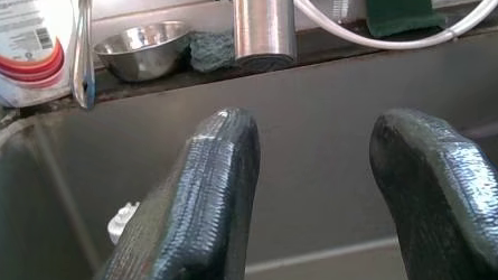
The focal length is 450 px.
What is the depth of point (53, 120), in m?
0.381
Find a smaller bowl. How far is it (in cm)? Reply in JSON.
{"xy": [143, 53], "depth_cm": 37.9}
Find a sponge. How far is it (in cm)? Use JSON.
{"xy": [400, 7], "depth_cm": 42.3}
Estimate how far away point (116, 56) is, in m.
0.377
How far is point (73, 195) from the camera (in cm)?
41.0
